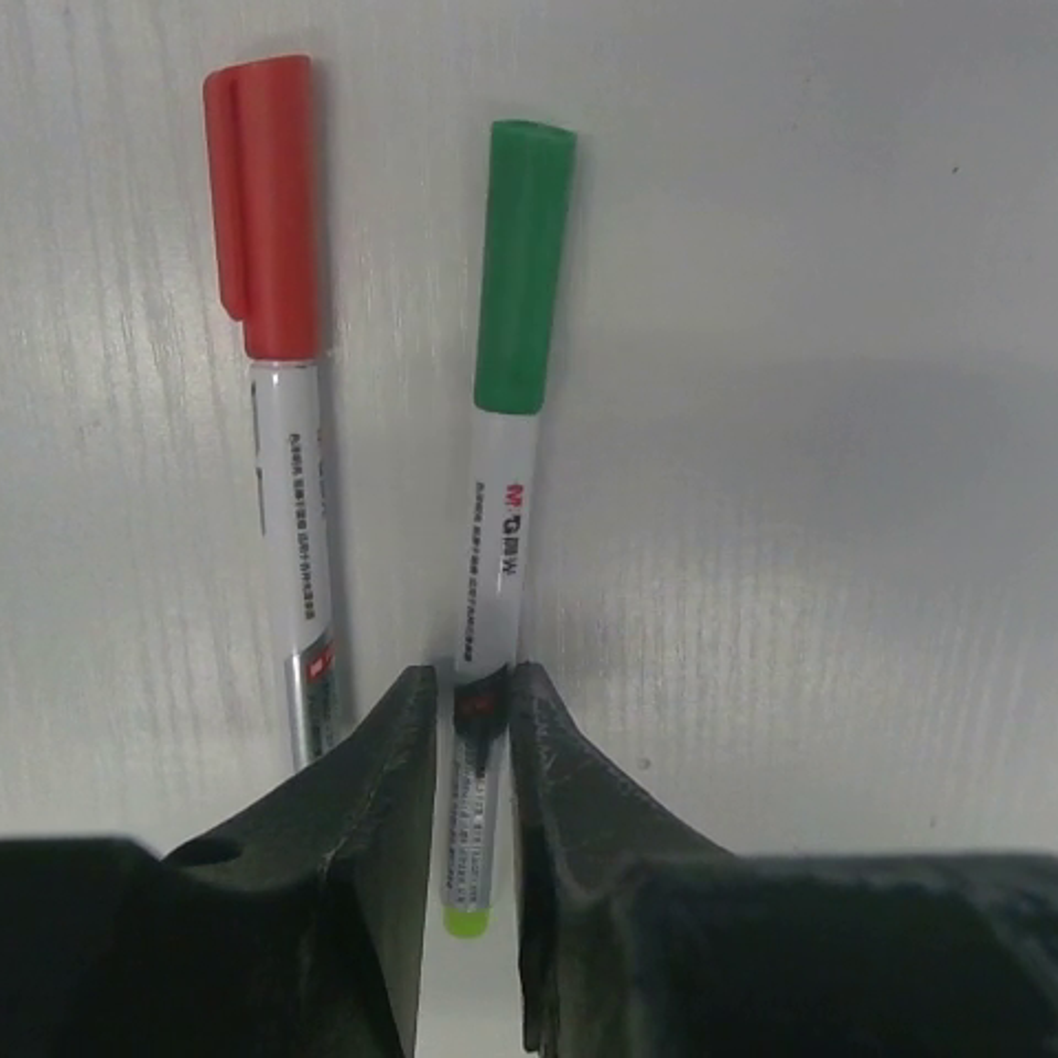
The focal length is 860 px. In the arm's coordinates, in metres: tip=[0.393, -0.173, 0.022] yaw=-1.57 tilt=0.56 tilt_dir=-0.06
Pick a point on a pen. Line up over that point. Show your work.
Pen: pixel (534, 155)
Going straight down, the gripper lands at: (475, 680)
Error right in the image ≈ 0.009 m
Error up in the image ≈ 0.083 m
Image right, in the arm's axes = (cos(yaw), sin(yaw)) = (cos(-1.57), sin(-1.57)) = (0.001, -1.000)
Image up, in the arm's axes = (-sin(yaw), cos(yaw)) = (1.000, 0.001)
Move = error right × image right + error up × image up = 0.009 × (0.001, -1.000) + 0.083 × (1.000, 0.001) = (0.083, -0.009) m
Target = tip + move = (0.393, -0.173) + (0.083, -0.009) = (0.476, -0.182) m
Distance to move = √(0.083² + (-0.009)²) = 0.083 m
Already lined up (within 0.02 m)? 0.083 ≥ 0.02, so no
